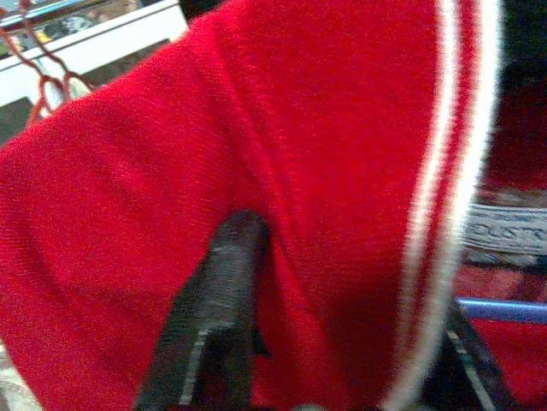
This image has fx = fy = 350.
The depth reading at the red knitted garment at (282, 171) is 87 mm.
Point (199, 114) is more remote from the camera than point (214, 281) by 22 mm.
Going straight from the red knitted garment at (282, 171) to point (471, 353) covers 55 mm.
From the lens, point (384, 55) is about 67 mm away.
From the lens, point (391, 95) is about 66 mm away.
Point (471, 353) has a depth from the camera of 65 mm.
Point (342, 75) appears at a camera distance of 73 mm.
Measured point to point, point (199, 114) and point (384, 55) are 48 mm apart.
